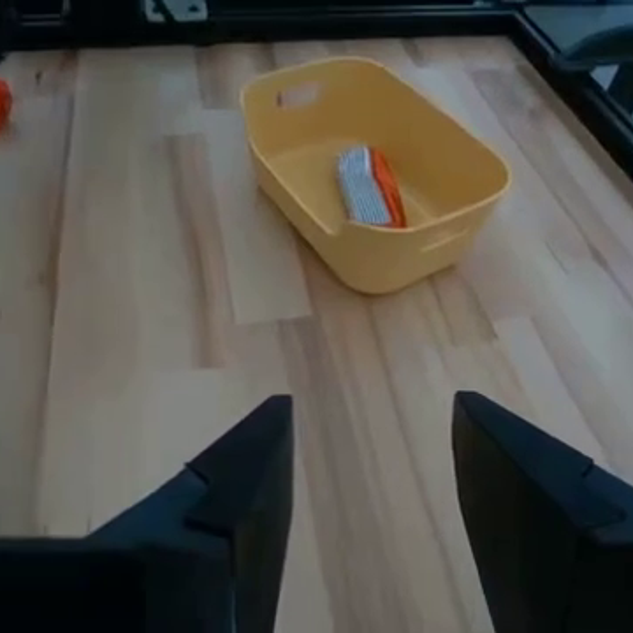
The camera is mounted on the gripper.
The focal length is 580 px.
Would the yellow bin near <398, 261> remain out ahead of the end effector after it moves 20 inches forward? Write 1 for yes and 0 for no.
0
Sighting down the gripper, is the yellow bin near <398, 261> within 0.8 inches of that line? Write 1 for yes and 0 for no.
0
